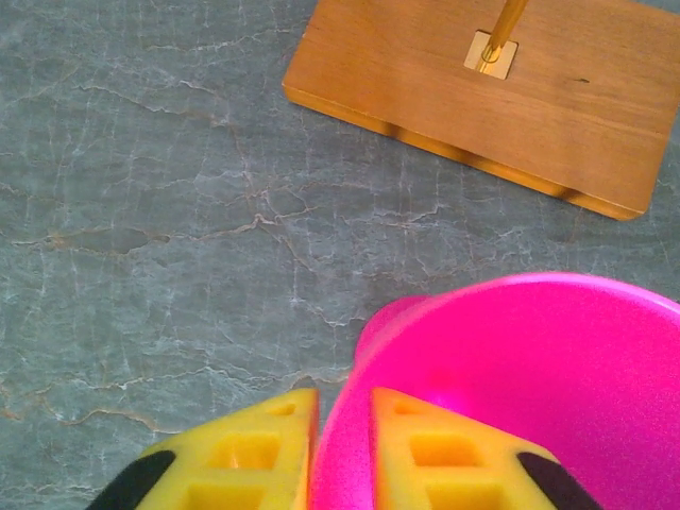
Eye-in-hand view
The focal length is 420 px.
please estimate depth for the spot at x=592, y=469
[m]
0.115 m
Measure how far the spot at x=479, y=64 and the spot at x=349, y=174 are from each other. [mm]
97 mm
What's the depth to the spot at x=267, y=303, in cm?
23.9 cm
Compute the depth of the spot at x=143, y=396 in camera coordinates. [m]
0.234 m
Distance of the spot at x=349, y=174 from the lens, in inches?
9.8 in
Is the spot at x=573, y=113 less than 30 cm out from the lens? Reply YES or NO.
YES
